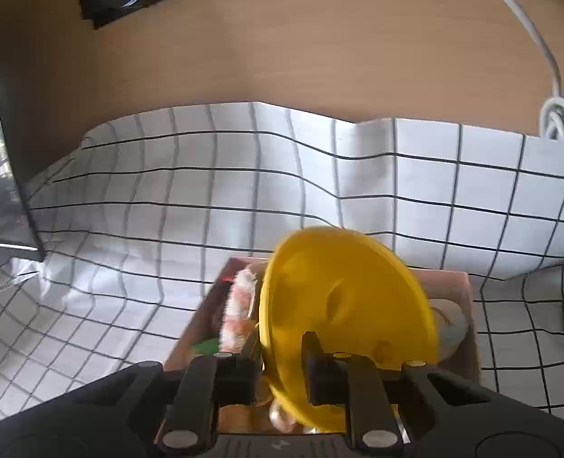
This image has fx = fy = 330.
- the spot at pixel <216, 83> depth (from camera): 307 mm
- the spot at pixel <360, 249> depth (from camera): 146 mm
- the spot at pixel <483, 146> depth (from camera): 201 mm
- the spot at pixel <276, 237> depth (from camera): 330 mm
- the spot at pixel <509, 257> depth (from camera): 241 mm
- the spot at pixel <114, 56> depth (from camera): 322 mm
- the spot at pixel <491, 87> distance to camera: 224 mm
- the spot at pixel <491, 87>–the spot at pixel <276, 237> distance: 238 mm
